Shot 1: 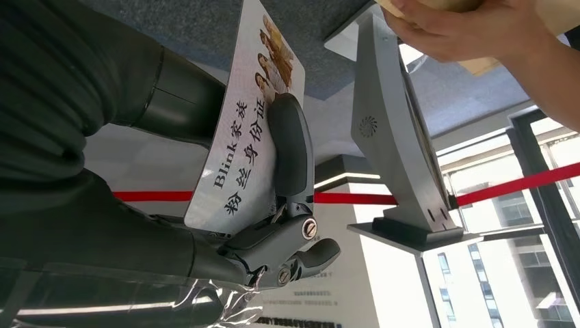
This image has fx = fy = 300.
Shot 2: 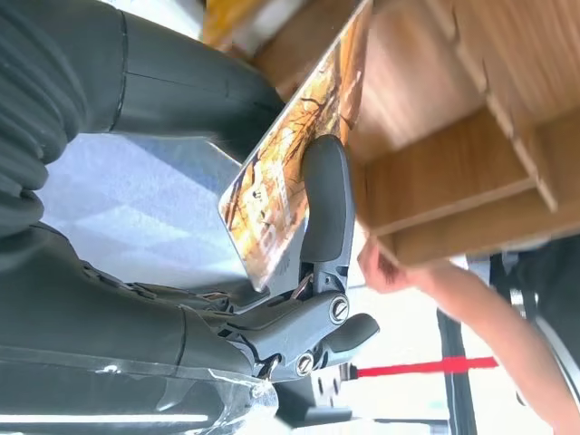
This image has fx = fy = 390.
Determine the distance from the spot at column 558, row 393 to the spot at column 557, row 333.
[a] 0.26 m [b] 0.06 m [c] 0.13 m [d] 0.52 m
[c]
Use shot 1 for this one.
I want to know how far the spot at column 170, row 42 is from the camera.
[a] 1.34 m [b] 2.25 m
[a]
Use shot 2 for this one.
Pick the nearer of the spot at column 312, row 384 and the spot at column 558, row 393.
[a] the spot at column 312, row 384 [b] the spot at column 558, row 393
[b]
